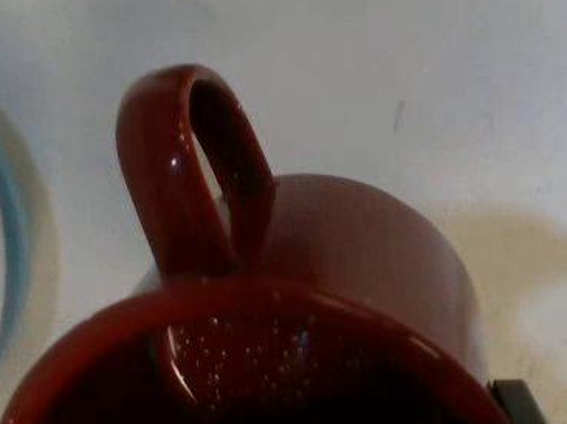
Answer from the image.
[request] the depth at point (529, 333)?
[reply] 28.8 centimetres
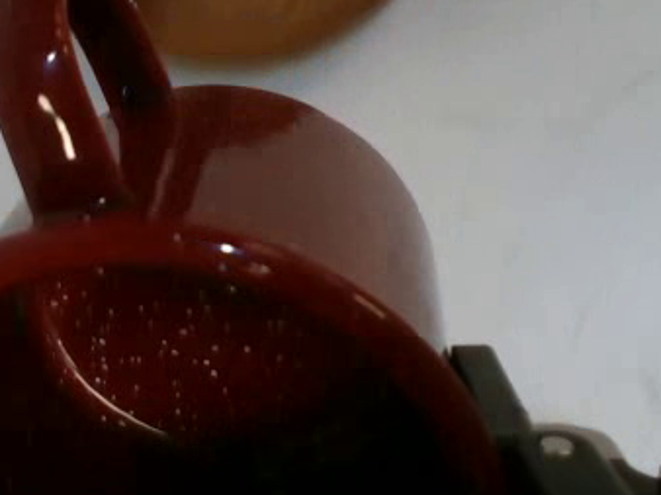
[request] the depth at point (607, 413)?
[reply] 37.4 centimetres
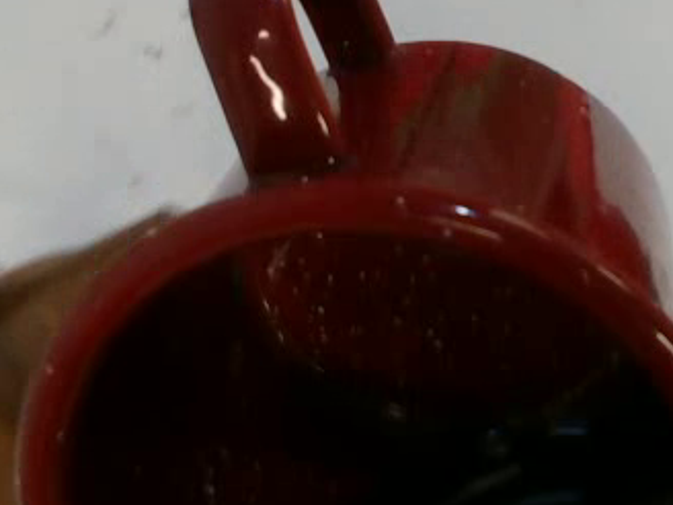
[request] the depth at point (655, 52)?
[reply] 51.9 centimetres
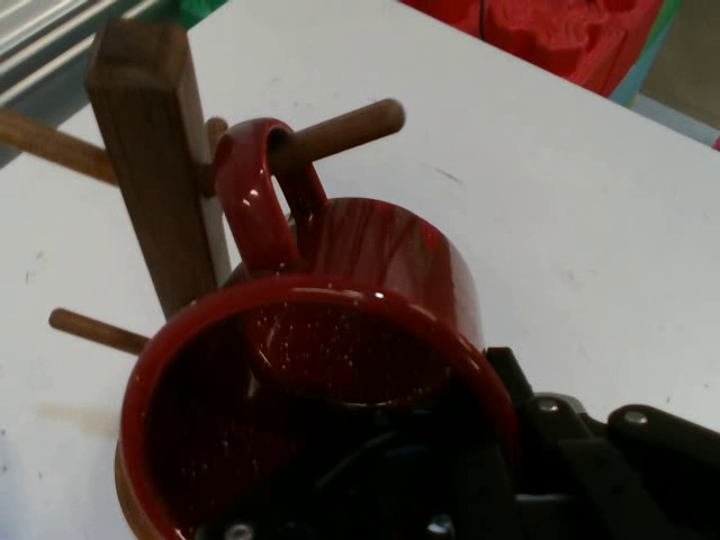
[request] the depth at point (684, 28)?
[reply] 158.3 centimetres
